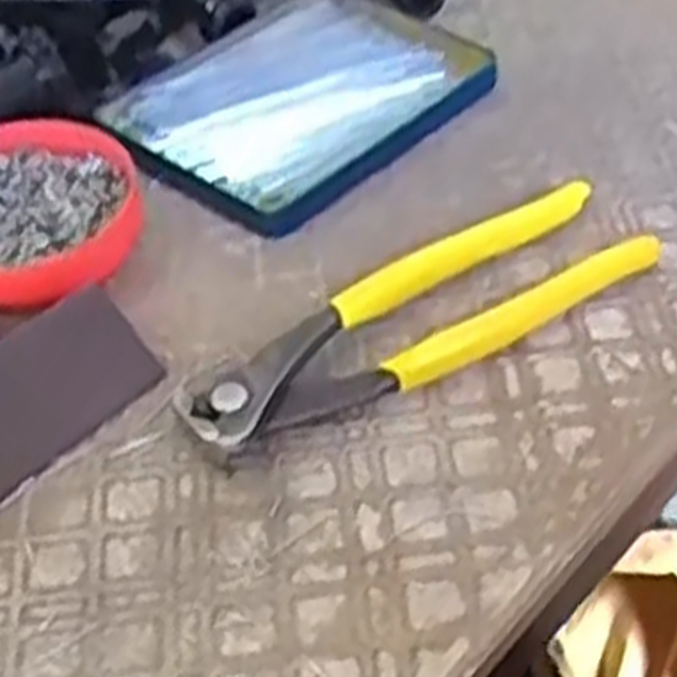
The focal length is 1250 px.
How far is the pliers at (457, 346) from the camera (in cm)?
40.0
